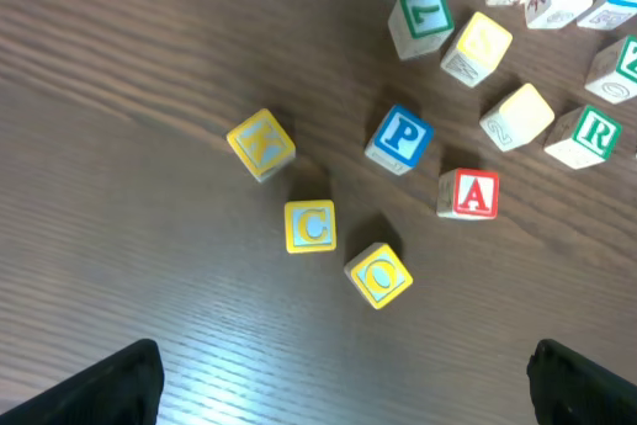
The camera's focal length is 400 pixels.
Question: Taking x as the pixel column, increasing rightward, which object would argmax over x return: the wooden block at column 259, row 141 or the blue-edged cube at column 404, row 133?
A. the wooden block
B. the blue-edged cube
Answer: B. the blue-edged cube

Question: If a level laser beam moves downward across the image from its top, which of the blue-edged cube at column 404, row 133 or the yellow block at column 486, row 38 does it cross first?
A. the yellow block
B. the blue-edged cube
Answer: A. the yellow block

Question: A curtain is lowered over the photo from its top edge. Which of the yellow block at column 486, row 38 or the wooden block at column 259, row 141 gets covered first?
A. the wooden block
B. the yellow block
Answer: B. the yellow block

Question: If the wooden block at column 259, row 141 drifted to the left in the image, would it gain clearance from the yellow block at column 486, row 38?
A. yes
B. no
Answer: A. yes

